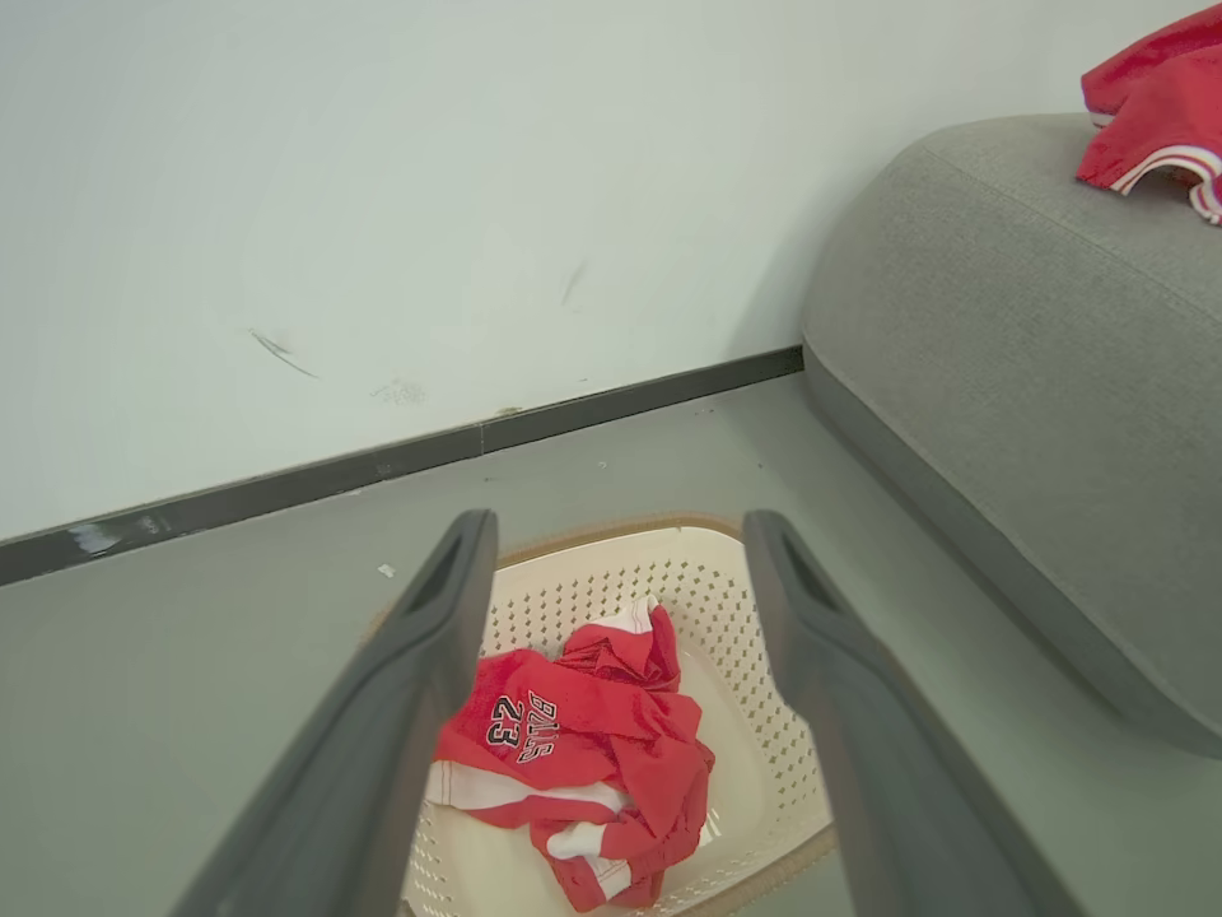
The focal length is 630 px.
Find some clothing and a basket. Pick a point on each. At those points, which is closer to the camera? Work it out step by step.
Clothing: pixel (574, 759), depth: about 43.4 cm
Basket: pixel (670, 558), depth: about 48.0 cm
Comparison: 43.4 < 48.0
Closer: clothing
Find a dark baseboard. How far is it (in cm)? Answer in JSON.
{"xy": [49, 552], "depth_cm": 52.8}
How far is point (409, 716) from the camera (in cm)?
6.9
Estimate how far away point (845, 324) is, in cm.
63.9
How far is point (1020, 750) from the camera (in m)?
0.524
